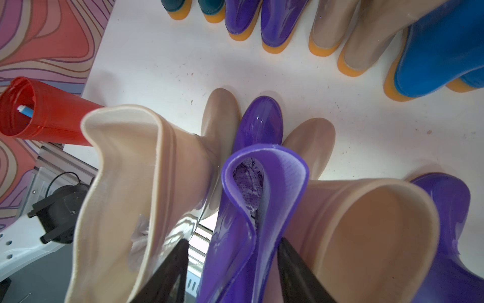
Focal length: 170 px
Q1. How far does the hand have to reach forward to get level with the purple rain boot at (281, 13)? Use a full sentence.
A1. Projected onto the approach axis, the distance from the fingertips to the purple rain boot at (281, 13) comes to 28 cm.

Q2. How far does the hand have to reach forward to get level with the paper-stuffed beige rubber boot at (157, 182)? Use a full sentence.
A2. Projected onto the approach axis, the distance from the fingertips to the paper-stuffed beige rubber boot at (157, 182) comes to 3 cm.

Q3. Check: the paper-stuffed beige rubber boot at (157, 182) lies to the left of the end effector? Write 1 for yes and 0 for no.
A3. 1

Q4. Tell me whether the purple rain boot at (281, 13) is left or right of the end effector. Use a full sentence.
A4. Relative to the gripper, the purple rain boot at (281, 13) is on the right.

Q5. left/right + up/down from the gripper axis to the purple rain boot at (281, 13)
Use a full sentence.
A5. In gripper coordinates, pointing the fingers straight at the purple rain boot at (281, 13) calls for a shift of 8 cm right and 15 cm up.

